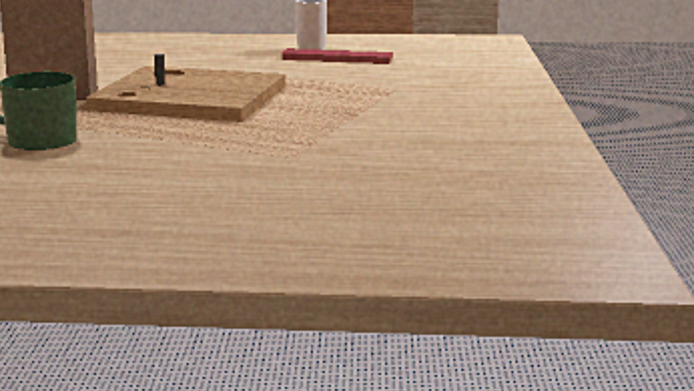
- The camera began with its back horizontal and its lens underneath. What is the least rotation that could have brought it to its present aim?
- Around 70°
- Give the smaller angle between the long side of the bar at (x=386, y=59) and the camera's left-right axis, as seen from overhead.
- Around 10°
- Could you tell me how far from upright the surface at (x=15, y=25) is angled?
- Around 0°
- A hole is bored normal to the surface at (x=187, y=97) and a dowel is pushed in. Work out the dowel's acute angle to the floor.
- Around 88°
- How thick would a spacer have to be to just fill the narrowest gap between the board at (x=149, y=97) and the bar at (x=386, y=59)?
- Around 14.8 centimetres
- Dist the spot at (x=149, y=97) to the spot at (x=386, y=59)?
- Around 37.7 centimetres
